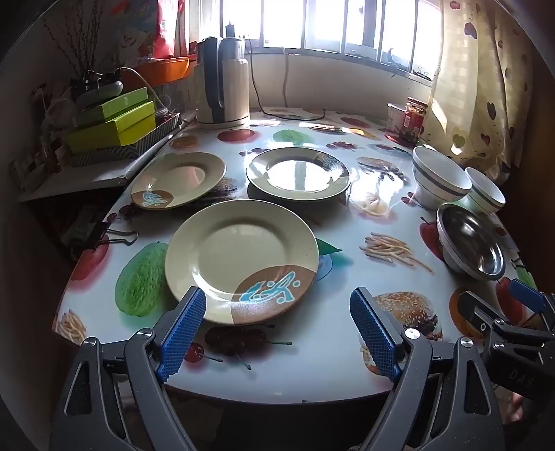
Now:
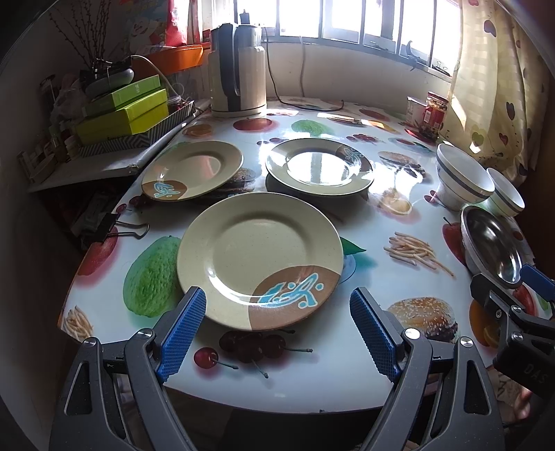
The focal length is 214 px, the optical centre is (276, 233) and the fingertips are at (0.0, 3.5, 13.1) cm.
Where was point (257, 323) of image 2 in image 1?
[239, 319]
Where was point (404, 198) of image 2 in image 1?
[381, 200]
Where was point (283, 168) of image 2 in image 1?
[263, 177]
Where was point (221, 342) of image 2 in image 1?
[206, 337]
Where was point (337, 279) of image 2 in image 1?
[313, 276]
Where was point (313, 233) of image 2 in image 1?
[291, 235]
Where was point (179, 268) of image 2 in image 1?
[167, 271]
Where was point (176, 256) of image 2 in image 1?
[163, 260]
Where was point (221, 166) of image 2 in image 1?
[206, 175]
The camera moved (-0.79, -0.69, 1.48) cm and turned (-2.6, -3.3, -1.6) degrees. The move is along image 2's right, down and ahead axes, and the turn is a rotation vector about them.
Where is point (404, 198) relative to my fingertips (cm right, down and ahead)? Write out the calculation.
Match in image 1: (381, 200)
Lens distortion: too large to triangulate
Depth ≈ 25.3 cm
Right of the camera ≈ 17.7 cm
Down from the camera ≈ -4.8 cm
Offset = (right, down, depth) - fingertips = (17.7, -4.8, 25.3) - (0.0, 3.5, 13.1) = (17.7, -8.3, 12.2) cm
Between the fingers? no
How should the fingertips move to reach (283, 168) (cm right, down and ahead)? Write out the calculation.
Match in image 1: (263, 177)
Lens distortion: small
Corrected for the turn = (263, 177) rotated by (2.6, 3.3, 1.6) degrees = (277, 166)
Shift in x = 277 - 283 = -6 px, too small to triangulate
Depth ≈ 26.7 cm
Right of the camera ≈ 1.0 cm
Down from the camera ≈ -8.3 cm
Offset = (right, down, depth) - fingertips = (1.0, -8.3, 26.7) - (0.0, 3.5, 13.1) = (1.0, -11.8, 13.6) cm
Between the fingers? no
